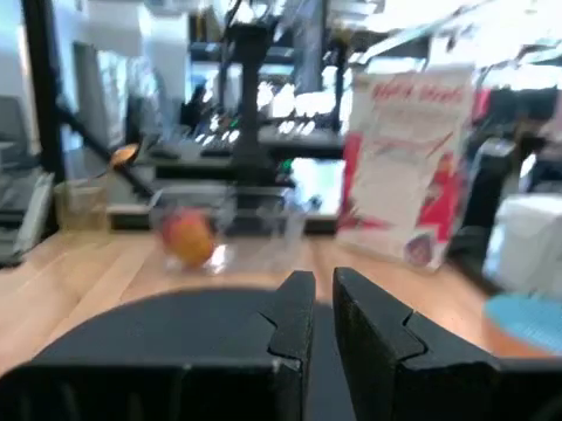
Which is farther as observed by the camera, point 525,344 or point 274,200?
point 274,200

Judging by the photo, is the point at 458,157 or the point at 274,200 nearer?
the point at 458,157

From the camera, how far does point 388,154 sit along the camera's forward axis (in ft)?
2.124

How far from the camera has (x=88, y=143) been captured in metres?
0.699

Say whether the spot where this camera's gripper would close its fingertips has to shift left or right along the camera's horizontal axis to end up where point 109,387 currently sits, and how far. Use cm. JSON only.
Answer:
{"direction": "left", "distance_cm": 2.9}

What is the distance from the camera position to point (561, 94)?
3.927 meters

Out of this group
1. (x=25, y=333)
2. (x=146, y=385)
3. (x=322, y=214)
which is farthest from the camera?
(x=322, y=214)

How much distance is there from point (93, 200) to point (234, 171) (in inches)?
10.08

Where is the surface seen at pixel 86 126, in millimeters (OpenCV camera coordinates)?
(-355, -153, 698)

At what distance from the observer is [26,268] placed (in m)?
0.571

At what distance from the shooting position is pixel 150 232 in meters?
0.769

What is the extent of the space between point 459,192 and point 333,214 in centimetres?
30.4

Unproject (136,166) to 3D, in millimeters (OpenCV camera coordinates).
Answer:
(-447, -136, 1186)

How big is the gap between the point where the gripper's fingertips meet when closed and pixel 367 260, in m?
0.586

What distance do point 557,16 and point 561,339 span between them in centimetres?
494.4

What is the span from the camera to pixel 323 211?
0.860m

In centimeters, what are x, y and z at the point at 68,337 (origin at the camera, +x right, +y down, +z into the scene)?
(-22.5, 13.5, 40.4)

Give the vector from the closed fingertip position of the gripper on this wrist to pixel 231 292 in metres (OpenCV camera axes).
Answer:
(-0.082, 0.095, 0.417)

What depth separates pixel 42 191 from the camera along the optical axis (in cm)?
68.9

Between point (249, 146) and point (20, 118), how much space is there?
434.3 centimetres

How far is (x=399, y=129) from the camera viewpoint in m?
0.627

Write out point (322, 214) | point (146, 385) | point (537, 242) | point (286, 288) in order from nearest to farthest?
1. point (146, 385)
2. point (286, 288)
3. point (322, 214)
4. point (537, 242)

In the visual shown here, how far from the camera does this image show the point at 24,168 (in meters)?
3.878

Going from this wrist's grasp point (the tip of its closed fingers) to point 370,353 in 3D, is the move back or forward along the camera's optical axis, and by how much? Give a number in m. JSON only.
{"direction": "back", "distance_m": 0.033}

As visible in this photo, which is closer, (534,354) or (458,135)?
(534,354)

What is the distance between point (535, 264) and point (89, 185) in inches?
108.48

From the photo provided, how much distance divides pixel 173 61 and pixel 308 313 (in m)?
5.514
